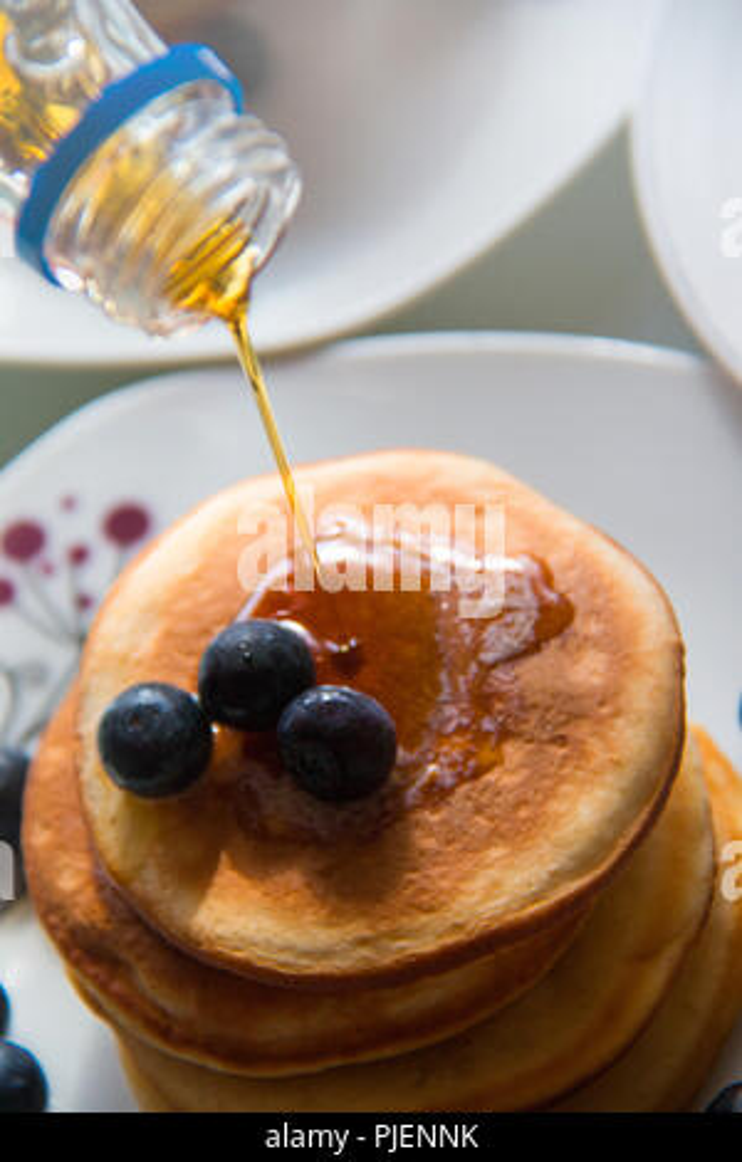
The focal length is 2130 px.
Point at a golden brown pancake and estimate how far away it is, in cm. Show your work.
Position in the image: (530, 1024)
Edges: (149, 1103), (708, 906)
Size in pixels = √((708 - 149)² + (1103 - 906)²) = 593 px
Actual size ≈ 9.2 cm
Distance from the camera = focal length · actual size / size in pixels = 2130 · 9.2 / 593 = 33.0 cm
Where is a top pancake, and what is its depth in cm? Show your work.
Position in the image: (416, 663)
Edges: (95, 831), (678, 663)
Size in pixels = √((678 - 95)² + (831 - 663)²) = 607 px
Actual size ≈ 9.0 cm
Distance from the camera = focal length · actual size / size in pixels = 2130 · 9.0 / 607 = 31.6 cm
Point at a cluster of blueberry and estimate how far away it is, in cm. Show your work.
Position in the image: (251, 703)
Edges: (102, 720), (392, 720)
Size in pixels = 392 - 102 = 290 px
Actual size ≈ 4.2 cm
Distance from the camera = focal length · actual size / size in pixels = 2130 · 4.2 / 290 = 30.8 cm
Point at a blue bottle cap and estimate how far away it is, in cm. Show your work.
Position in the image: (102, 129)
Edges: (16, 228), (204, 45)
Size in pixels = √((204 - 16)² + (228 - 45)²) = 262 px
Actual size ≈ 3.5 cm
Distance from the camera = focal length · actual size / size in pixels = 2130 · 3.5 / 262 = 28.5 cm
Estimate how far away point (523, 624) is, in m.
0.325
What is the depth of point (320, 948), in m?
0.306
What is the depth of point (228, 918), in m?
0.309
